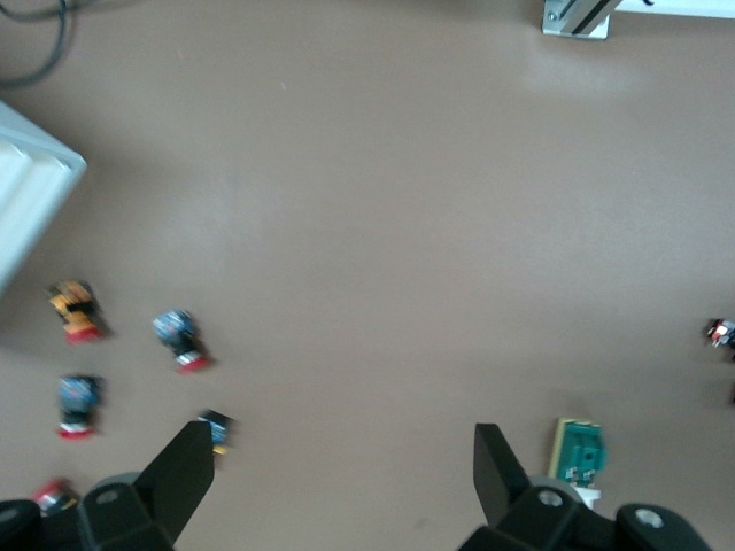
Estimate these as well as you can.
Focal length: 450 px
Operator: How far from the camera would you say pixel (513, 295) is? I need it in cm. Return JSON.
Robot: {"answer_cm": 57}
Operator: For this image, determine the depth of pixel (534, 192). I need it in cm. Return JSON.
Robot: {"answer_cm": 57}
Operator: Compute the depth of the load switch at (578, 449) in camera coordinates. I need it in cm. Return JSON.
Robot: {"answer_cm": 54}
Operator: Let me know whether pixel (208, 529) is farther from the camera than 100cm. Return JSON.
Robot: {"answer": false}
Operator: Could you estimate how far pixel (17, 189) is from the camera? I need it in cm. Return JSON.
Robot: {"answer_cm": 52}
Operator: camera to pixel (89, 405) distance pls
I need it in cm. Return JSON.
Robot: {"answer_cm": 57}
Operator: what depth is pixel (134, 378) at
I need it in cm. Return JSON.
Robot: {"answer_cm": 58}
